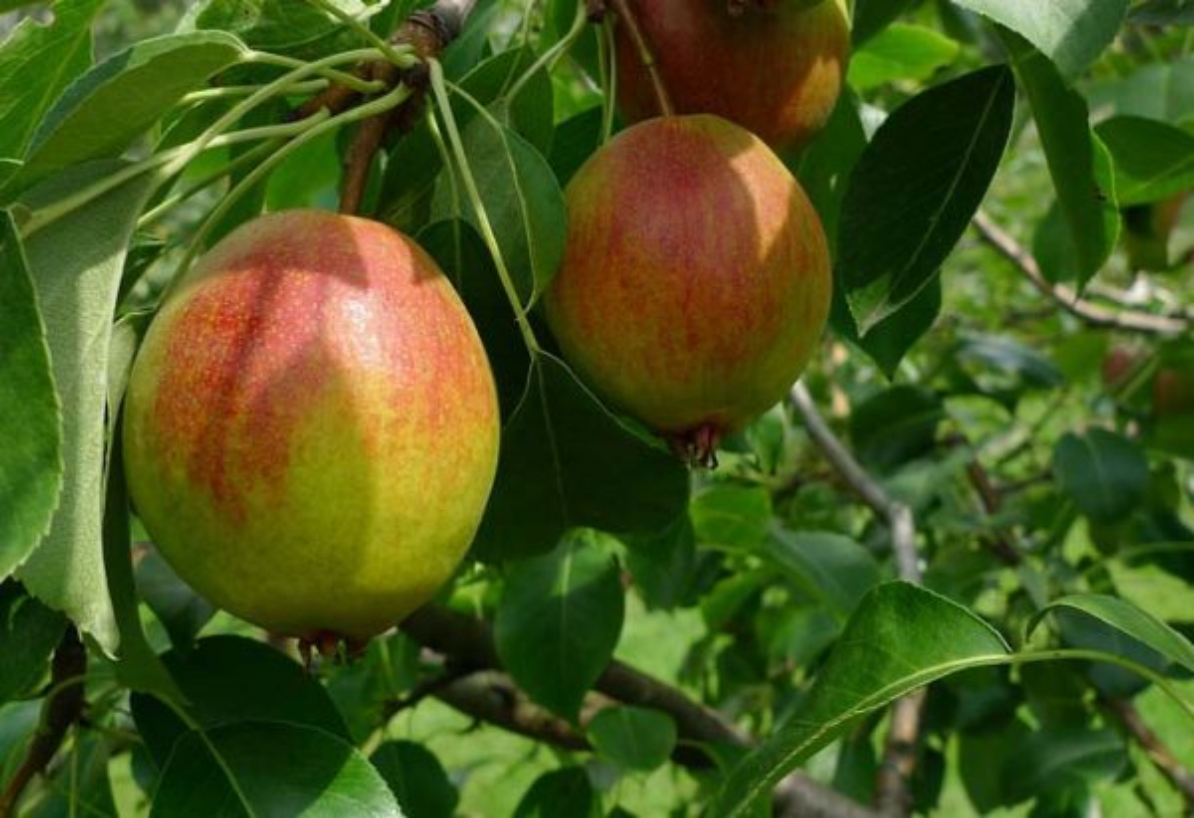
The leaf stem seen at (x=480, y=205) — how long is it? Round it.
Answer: around 5 centimeters
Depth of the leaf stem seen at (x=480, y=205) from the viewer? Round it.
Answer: around 40 centimeters
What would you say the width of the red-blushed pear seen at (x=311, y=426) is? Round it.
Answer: around 7 centimeters
